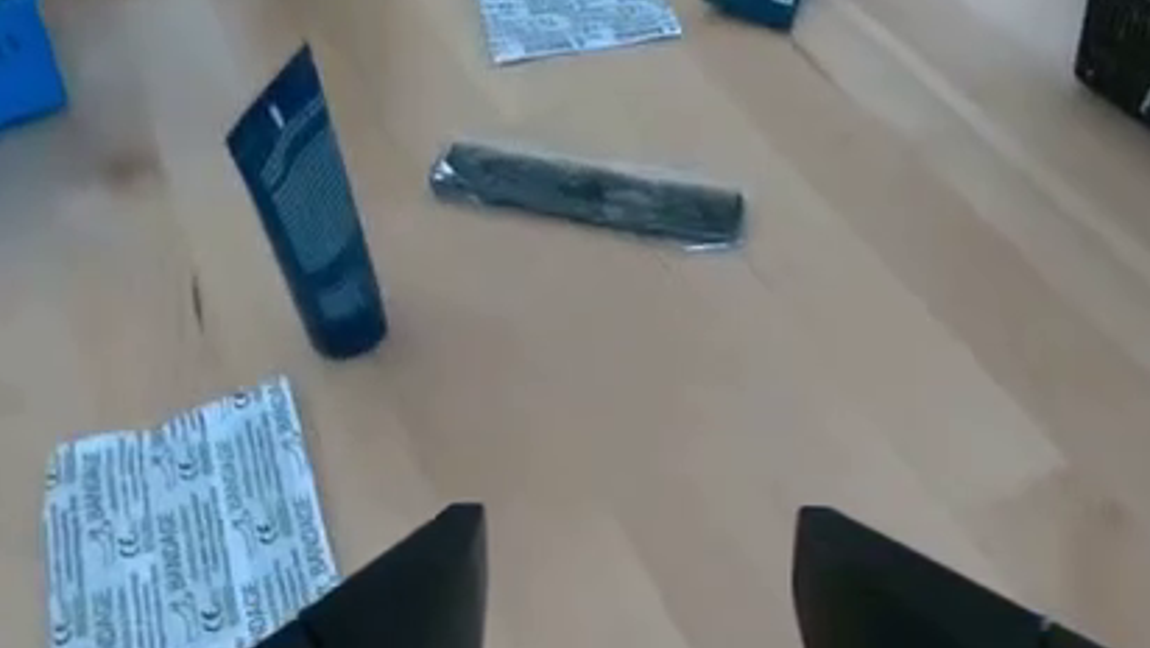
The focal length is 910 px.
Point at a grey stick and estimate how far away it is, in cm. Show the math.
Pixel: (593, 194)
Opposite edges: (434, 168), (742, 222)
Size in pixels = √((742 − 434)² + (222 − 168)²) = 313 px
Real size ≈ 12.8 cm
Distance = focal length × real size / size in pixels = 910 × 12.8 / 313 = 37.2 cm
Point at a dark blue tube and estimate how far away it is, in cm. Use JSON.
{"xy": [305, 202], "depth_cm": 26.7}
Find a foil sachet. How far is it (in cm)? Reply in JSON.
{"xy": [188, 540], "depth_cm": 28.2}
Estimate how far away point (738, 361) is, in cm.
31.6
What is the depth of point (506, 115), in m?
0.398
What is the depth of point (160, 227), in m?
0.364
